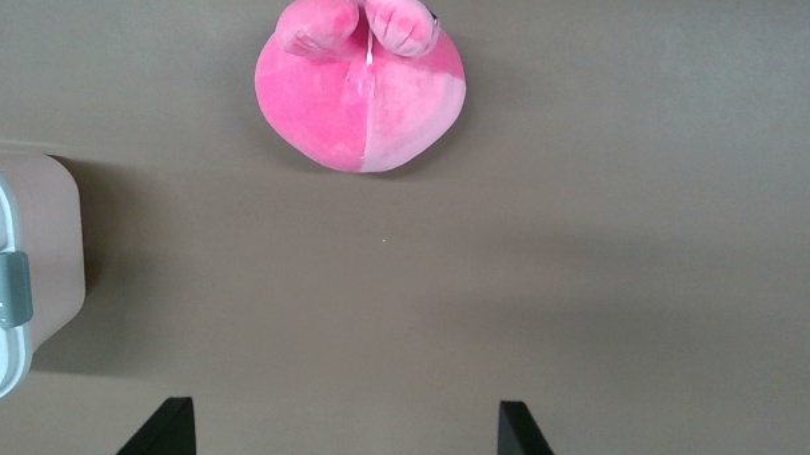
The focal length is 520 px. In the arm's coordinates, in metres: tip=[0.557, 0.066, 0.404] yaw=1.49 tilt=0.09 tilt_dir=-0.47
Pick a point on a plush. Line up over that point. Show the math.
Plush: at (360, 80)
Going straight down, the gripper lands at: (385, 206)
Gap right in the image ≈ -0.014 m
Gap up in the image ≈ 0.121 m
Image right, in the arm's axes = (cos(yaw), sin(yaw)) = (cos(1.49), sin(1.49)) = (0.081, 0.997)
Image up, in the arm's axes = (-sin(yaw), cos(yaw)) = (-0.997, 0.081)
Move = gap right * image right + gap up * image up = -0.014 * (0.081, 0.997) + 0.121 * (-0.997, 0.081) = (-0.122, -0.004) m
New position = tip + move = (0.557, 0.066) + (-0.122, -0.004) = (0.435, 0.062) m
Distance to move = sqrt((-0.122)^2 + (-0.004)^2) = 0.122 m
Already lined up (within 0.02 m)? 0.122 >= 0.02, so no
